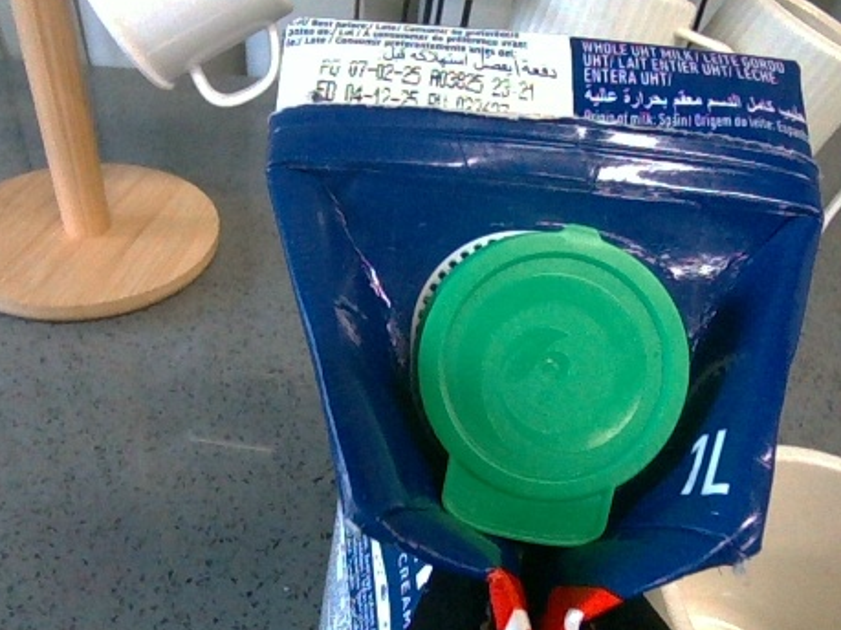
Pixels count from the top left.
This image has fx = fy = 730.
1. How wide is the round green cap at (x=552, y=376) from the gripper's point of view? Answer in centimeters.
2.9
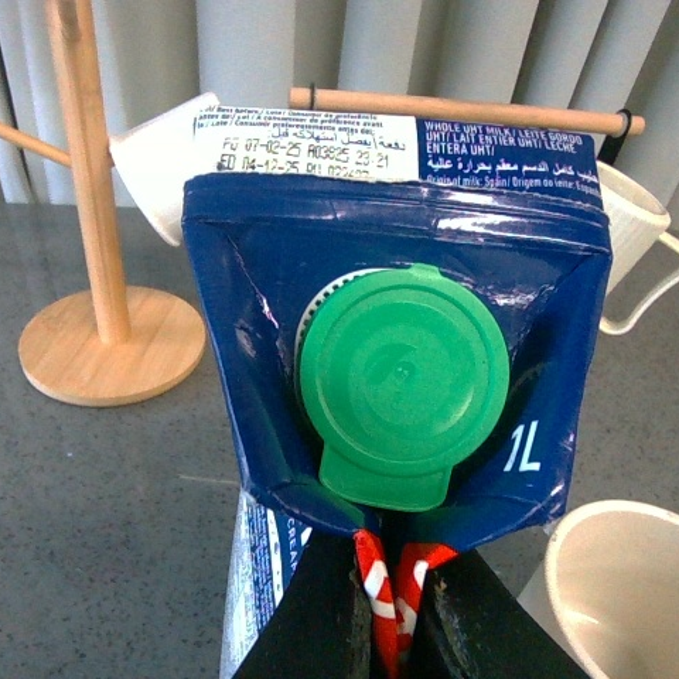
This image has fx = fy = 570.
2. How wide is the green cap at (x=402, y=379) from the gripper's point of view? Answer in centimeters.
2.8
